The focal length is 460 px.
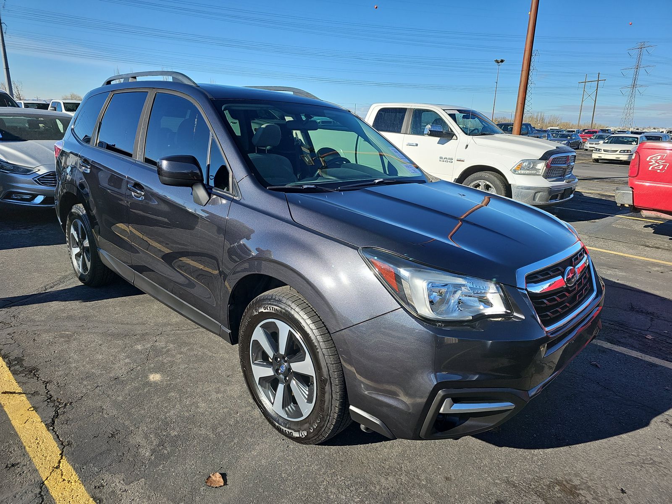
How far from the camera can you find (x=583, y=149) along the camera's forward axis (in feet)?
138

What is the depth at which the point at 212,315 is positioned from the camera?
111 inches

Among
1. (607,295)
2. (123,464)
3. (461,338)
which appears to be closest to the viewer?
(461,338)

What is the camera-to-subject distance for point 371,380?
6.66ft

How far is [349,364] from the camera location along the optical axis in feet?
6.82

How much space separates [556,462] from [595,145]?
99.7 ft

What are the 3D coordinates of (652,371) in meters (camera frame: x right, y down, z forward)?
(2.26, 0.85, 3.31)

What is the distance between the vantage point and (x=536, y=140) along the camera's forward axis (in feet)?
29.1

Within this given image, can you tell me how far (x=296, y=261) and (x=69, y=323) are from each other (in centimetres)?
257

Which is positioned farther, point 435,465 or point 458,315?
point 435,465

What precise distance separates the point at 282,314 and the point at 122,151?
7.13ft

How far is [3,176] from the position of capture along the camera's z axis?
6777 millimetres

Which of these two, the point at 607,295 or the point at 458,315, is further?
the point at 607,295

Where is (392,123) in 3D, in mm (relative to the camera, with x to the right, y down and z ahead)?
(1169, -2685, 9695)

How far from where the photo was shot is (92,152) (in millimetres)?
3930

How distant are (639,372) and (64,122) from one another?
9.65 meters

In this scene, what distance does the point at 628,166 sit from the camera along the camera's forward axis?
26219mm

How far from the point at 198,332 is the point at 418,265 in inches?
92.4

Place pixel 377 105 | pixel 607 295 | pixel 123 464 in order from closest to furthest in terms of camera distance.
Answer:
pixel 123 464 < pixel 607 295 < pixel 377 105

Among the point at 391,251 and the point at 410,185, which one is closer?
the point at 391,251

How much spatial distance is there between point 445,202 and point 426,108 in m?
6.99

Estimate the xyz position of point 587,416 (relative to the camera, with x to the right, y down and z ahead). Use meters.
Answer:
(1.50, 0.98, 2.78)

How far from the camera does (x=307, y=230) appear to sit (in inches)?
88.7
